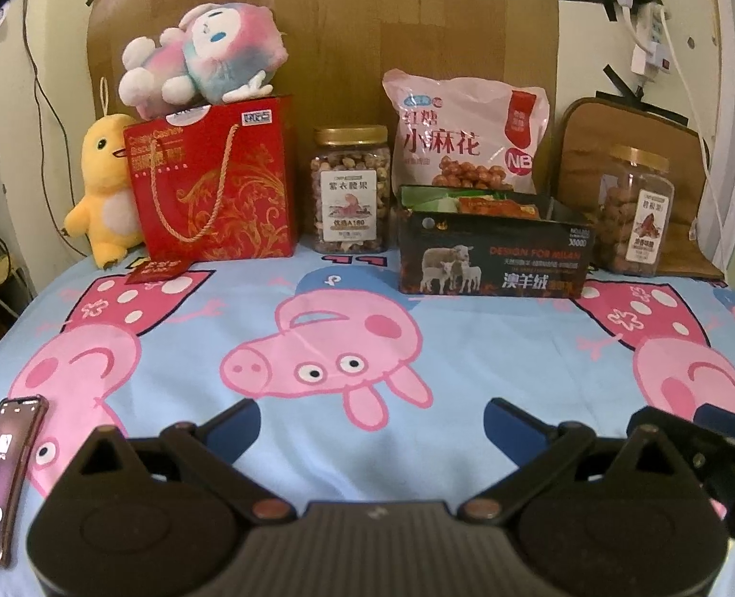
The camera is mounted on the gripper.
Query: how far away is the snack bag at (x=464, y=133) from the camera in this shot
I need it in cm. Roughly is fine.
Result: approx. 40 cm
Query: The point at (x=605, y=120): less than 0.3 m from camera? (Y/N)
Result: N
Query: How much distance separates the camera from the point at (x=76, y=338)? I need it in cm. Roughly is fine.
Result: approx. 28 cm
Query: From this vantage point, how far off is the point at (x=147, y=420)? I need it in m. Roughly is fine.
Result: approx. 0.21 m
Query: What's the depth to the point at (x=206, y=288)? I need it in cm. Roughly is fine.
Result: approx. 36 cm
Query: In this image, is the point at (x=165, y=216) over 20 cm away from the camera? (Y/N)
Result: Y
